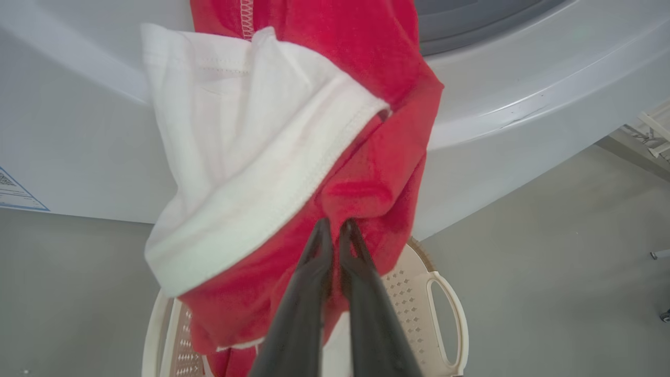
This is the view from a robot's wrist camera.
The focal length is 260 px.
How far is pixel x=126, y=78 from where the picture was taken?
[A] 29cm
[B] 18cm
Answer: [B]
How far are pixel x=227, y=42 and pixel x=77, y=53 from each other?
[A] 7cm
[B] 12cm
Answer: [B]
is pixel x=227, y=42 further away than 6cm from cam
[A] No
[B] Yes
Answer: [B]
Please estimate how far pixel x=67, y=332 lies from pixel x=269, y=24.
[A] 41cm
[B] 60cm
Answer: [A]
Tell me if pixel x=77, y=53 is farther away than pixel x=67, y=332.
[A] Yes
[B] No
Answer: [B]
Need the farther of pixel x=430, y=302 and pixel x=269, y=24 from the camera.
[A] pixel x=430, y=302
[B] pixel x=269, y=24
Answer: [A]
